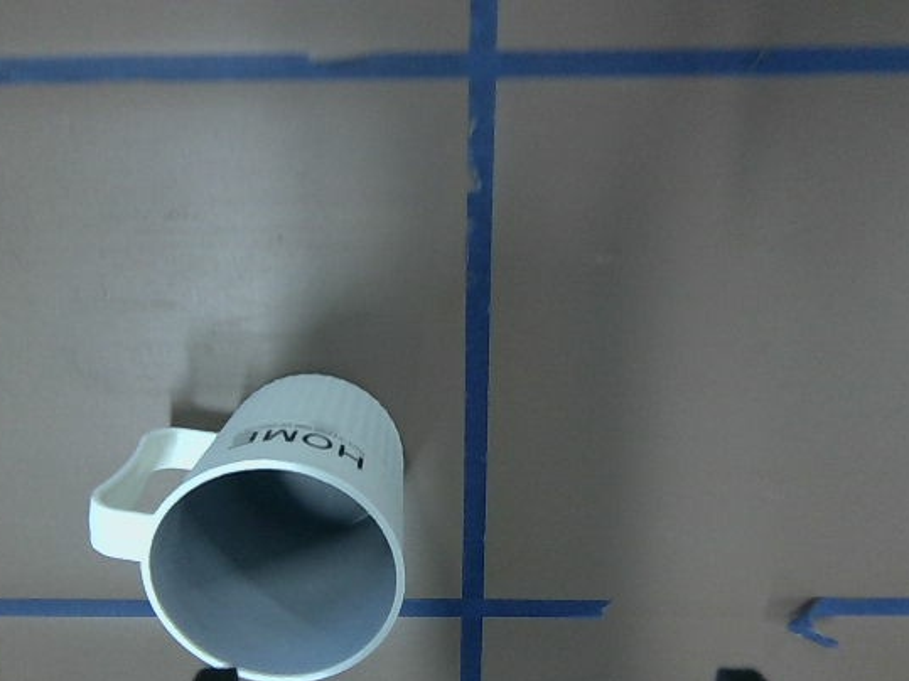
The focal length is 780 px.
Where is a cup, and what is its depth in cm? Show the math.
Pixel: (247, 607)
Opposite edges: (221, 430), (322, 676)
Span in the image = sqrt((322 - 221)^2 + (676 - 430)^2) = 266 px
Real span: about 8.5 cm
Distance from the camera = focal length * real span / span in the image = 780 * 8.5 / 266 = 24.9 cm
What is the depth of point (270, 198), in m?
0.271
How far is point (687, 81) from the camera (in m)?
0.253
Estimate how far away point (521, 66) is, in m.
0.255
